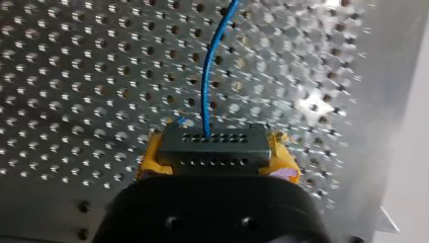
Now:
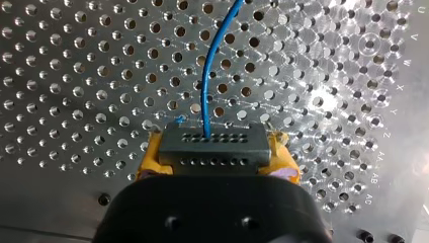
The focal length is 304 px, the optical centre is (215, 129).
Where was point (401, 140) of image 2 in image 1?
[358, 149]
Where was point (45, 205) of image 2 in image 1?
[27, 212]
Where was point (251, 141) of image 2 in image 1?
on the gripper
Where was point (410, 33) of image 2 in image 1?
[363, 52]
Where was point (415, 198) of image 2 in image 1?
[374, 203]
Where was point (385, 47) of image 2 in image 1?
[341, 64]
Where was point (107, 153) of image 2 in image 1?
[86, 163]
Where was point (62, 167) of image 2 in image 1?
[43, 177]
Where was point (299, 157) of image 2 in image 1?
hidden
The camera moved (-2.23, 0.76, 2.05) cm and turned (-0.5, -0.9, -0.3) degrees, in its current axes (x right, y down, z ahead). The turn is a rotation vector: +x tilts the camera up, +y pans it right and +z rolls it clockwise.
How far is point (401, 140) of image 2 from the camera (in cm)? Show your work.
Match in image 1: (358, 149)
Lens distortion: small
Without the rotation = (358, 149) rotated by (0.5, 0.9, 0.3) degrees = (364, 147)
Shift in x = 364 - 401 = -37 px
Pixels from centre = 364 - 215 = 149 px
Depth = (focal length * move right - pixels from centre * move ahead) / shift = (304 * (-2.23) - 149 * 2.05) / (-37) = (-677.92 - 305.45) / (-37) = -983.37 / (-37) = 26.6 cm
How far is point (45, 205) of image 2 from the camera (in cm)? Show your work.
Match in image 1: (27, 212)
Lens distortion: small
Without the rotation = (27, 212) rotated by (0.5, 0.9, 0.3) degrees = (34, 207)
Shift in x = 34 - 45 = -11 px
Pixels from centre = 34 - 215 = -181 px
Depth = (focal length * move right - pixels from centre * move ahead) / shift = (304 * (-2.23) - (-181) * 2.05) / (-11) = (-677.92 - (-371.05)) / (-11) = -306.87 / (-11) = 27.9 cm
